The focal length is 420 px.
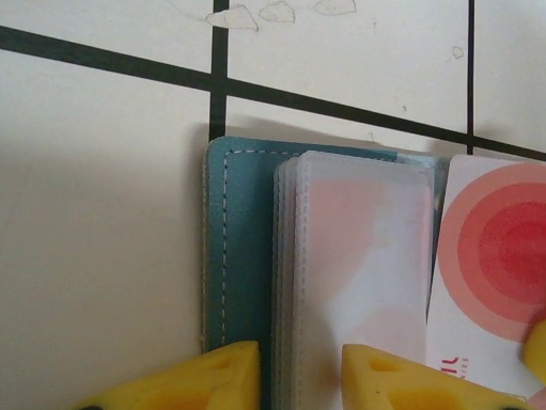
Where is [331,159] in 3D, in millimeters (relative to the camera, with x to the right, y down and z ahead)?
(13, -10, 92)

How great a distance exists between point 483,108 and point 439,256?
0.069 m

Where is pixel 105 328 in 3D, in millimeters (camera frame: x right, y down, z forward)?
(-32, 23, 81)

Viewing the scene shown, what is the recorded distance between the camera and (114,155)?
82mm

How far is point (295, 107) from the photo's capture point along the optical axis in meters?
0.106

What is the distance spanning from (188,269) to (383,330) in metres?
0.050

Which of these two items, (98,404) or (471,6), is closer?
(98,404)

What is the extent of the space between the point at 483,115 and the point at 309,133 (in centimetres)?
8.4

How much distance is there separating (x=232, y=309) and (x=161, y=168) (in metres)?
0.033

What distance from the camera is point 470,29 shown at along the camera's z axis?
0.492 ft

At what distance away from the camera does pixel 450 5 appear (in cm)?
14.3

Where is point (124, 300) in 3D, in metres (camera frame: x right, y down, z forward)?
(-0.029, 0.019, 0.083)

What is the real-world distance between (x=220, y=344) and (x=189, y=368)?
1.4cm

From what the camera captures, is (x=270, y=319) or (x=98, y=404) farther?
(x=270, y=319)

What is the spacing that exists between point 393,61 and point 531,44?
93mm

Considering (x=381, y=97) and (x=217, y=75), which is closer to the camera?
(x=217, y=75)

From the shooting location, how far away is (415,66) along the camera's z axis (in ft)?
0.433

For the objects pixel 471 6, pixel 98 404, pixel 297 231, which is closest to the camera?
pixel 98 404

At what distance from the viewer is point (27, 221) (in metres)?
0.074

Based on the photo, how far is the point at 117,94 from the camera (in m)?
0.083

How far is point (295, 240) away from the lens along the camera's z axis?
0.291 ft

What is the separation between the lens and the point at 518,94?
0.555 ft

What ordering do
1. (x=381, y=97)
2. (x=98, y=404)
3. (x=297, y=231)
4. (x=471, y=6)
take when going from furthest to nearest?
(x=471, y=6)
(x=381, y=97)
(x=297, y=231)
(x=98, y=404)
